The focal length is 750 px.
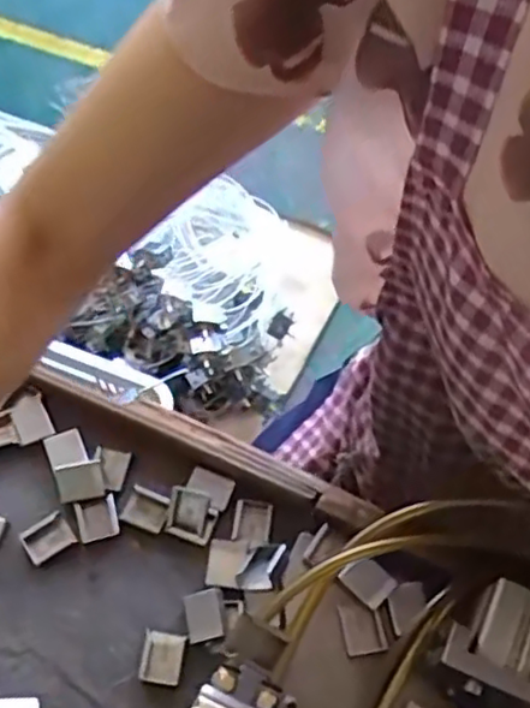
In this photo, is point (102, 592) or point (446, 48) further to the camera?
point (102, 592)

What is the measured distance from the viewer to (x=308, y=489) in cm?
51.4

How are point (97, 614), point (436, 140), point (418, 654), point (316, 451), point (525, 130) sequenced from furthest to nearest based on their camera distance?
point (316, 451) > point (97, 614) > point (418, 654) > point (436, 140) > point (525, 130)

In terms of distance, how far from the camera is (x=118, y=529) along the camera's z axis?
1.680 feet

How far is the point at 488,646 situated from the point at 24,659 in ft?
0.975

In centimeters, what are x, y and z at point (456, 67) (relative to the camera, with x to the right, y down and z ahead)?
(6.2, -9.2, 26.5)

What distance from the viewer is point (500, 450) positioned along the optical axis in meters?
0.349

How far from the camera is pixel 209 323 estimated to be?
1099 millimetres

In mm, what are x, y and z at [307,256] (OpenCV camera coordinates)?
(77, -176, 1451)

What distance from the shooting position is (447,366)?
1.138ft

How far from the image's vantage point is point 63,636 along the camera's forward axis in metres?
0.488

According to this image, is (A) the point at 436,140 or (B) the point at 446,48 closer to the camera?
(B) the point at 446,48

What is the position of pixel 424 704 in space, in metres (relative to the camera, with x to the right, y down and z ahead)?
(0.100, 0.220, 0.453)

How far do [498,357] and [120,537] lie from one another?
30.7 cm

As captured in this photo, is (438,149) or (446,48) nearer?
(446,48)

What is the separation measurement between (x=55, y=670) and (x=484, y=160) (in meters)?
0.403

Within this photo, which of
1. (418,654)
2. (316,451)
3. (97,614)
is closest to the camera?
(418,654)

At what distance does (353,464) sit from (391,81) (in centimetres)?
31.2

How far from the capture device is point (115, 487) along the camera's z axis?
20.92 inches

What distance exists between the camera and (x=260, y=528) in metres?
0.517

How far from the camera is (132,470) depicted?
0.533 meters

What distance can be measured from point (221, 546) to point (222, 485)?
4.3 cm

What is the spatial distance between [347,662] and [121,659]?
14.9 cm
